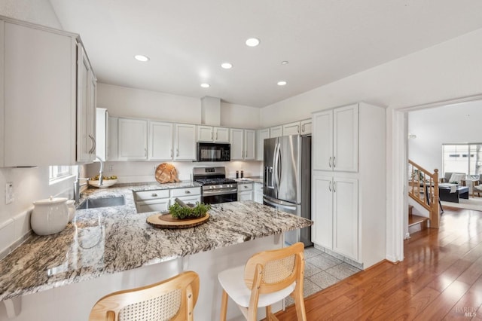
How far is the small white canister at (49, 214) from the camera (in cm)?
134.4
